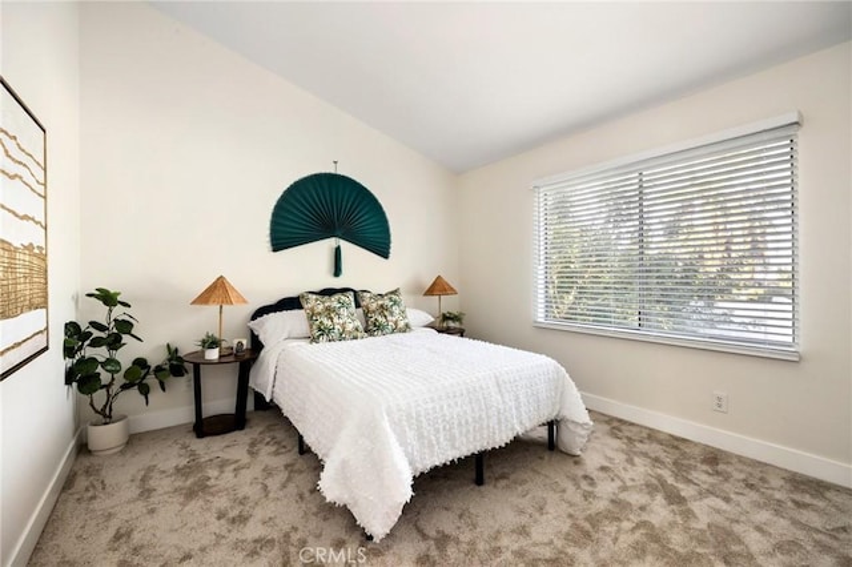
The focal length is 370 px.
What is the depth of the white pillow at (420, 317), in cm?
368.4
